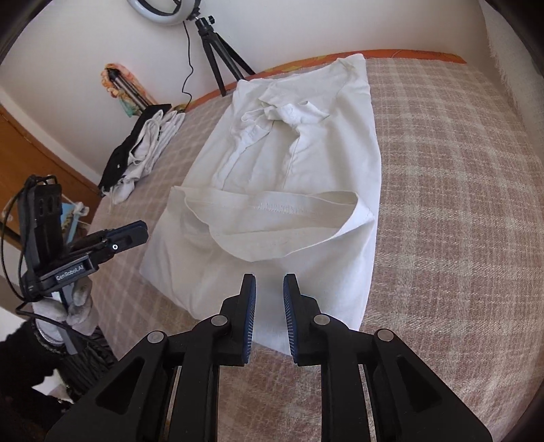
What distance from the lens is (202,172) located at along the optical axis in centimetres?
26.1

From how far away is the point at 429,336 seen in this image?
0.293ft

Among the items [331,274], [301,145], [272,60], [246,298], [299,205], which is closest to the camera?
[246,298]

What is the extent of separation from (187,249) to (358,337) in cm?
15.9

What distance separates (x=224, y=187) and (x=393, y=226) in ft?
0.559

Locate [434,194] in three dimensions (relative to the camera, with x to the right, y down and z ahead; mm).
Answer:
(130, -25, 126)

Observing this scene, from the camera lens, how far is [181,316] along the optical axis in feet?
0.606

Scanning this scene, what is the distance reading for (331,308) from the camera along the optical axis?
10.9cm

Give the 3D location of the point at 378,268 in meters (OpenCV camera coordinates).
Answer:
(0.075, 0.029, 0.127)

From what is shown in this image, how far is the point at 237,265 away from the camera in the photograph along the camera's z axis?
0.145 m

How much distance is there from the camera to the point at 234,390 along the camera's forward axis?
128mm

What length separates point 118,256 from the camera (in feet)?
1.022

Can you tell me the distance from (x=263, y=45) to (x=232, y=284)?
1.621 ft

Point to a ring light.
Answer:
(162, 14)

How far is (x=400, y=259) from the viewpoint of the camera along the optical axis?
121mm

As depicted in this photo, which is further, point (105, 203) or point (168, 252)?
point (105, 203)

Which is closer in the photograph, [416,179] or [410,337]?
[410,337]
